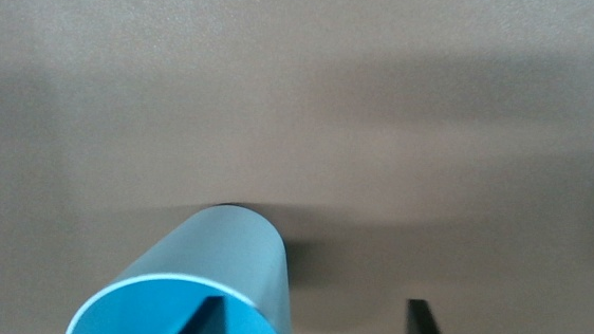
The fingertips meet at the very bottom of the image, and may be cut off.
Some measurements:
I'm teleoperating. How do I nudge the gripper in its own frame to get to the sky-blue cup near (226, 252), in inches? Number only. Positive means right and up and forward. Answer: [-1.3, 1.3, -0.3]
